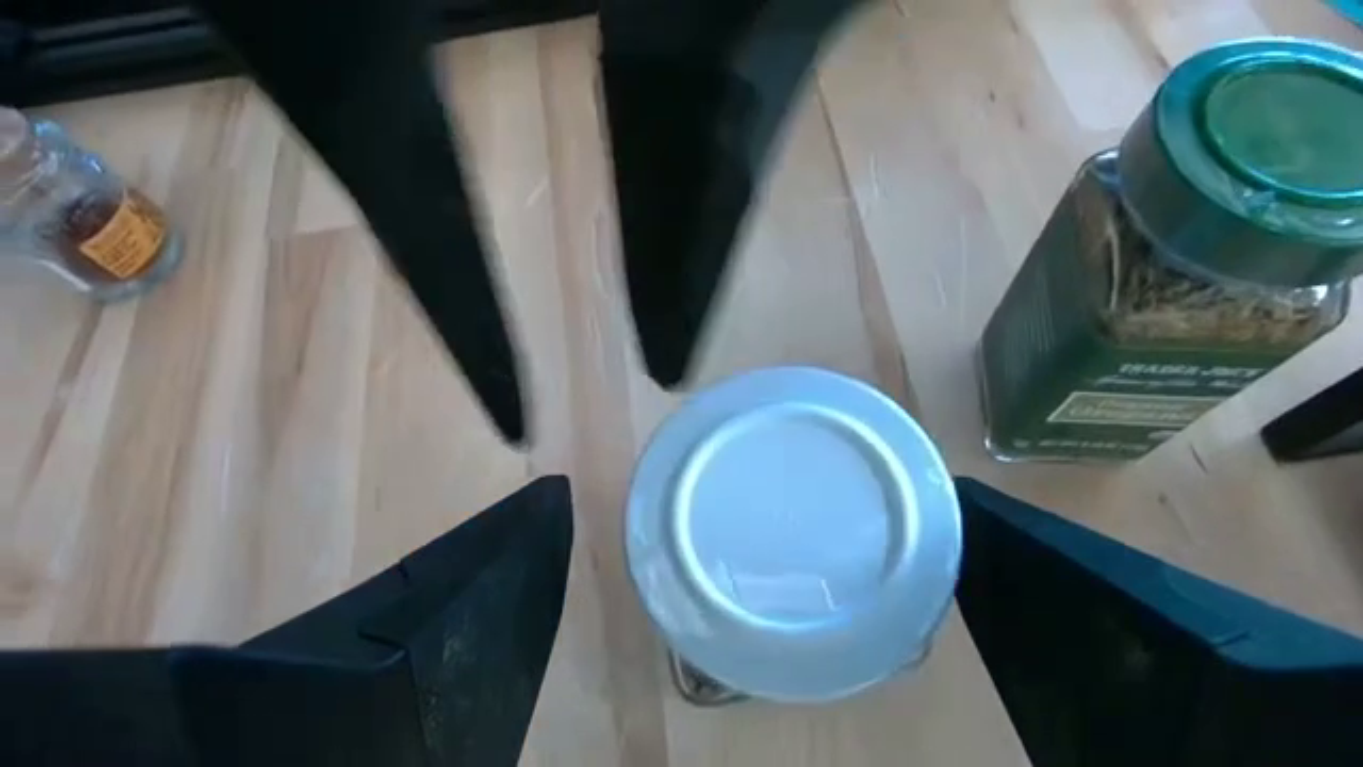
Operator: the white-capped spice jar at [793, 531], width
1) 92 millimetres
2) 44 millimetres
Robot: 2)
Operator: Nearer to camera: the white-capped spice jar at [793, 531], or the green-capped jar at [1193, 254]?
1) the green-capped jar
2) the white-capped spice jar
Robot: 2)
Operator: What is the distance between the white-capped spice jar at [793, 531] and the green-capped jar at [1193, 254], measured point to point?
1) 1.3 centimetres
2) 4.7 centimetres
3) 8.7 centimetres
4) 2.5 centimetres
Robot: 3)
